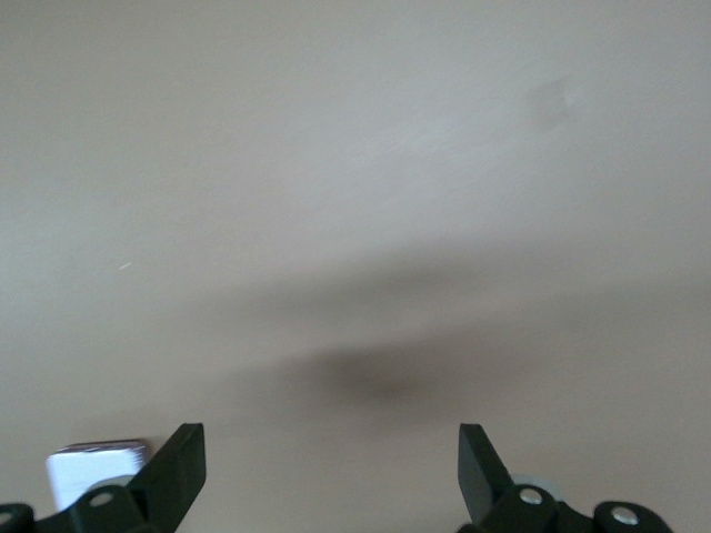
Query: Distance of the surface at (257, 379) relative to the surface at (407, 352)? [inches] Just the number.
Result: 4.4
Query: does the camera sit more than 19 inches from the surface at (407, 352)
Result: No.
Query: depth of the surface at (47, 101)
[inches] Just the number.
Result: 11.9
